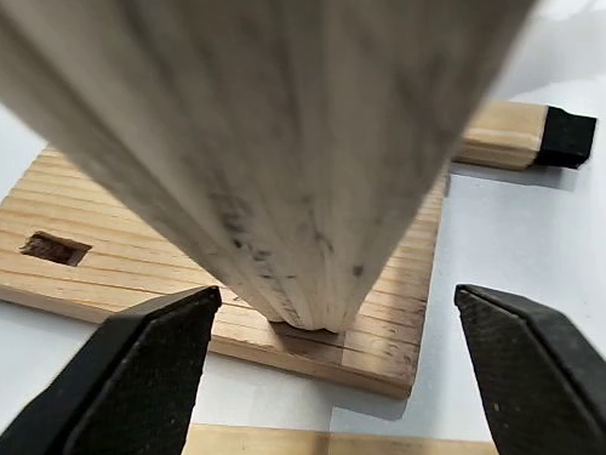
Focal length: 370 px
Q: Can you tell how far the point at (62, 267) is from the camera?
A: about 179 mm
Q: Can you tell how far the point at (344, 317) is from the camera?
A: about 127 mm
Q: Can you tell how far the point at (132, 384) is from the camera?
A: about 61 mm
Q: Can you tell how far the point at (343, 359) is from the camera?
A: about 146 mm
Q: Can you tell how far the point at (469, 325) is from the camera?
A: about 90 mm
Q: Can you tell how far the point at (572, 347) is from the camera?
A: about 57 mm
